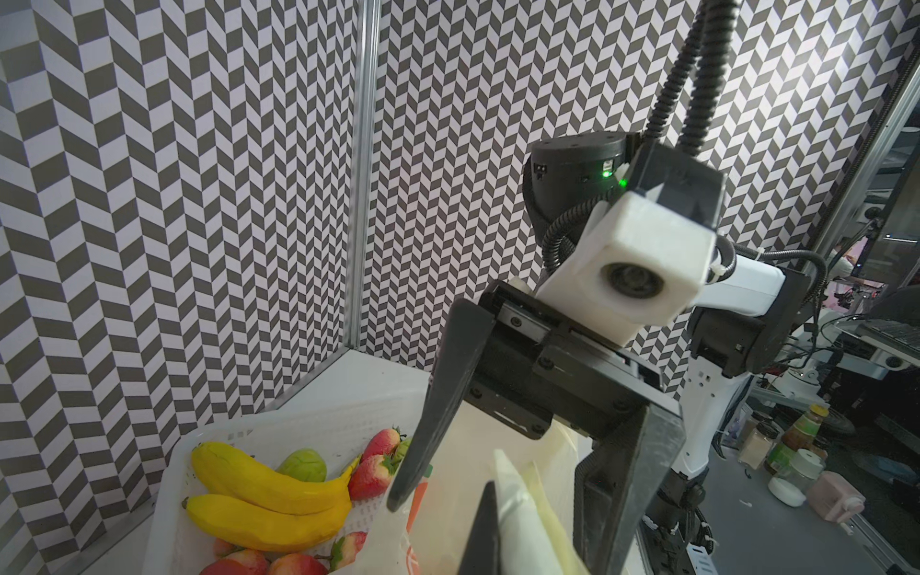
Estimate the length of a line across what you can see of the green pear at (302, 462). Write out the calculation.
Physical size: about 5.7 cm
Edges: (287, 457), (326, 472)
Size in the image = sqrt((326 - 287)^2 + (472 - 457)^2) = 42 px
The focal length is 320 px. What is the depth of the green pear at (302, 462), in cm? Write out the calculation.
Depth = focal length * physical size / size in the image = 320 * 5.7 / 42 = 43.4 cm
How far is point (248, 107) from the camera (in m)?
0.453
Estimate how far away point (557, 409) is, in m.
0.174
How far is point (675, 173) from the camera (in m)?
0.097
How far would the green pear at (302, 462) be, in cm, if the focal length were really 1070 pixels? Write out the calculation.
Depth = focal length * physical size / size in the image = 1070 * 5.7 / 42 = 145.2 cm
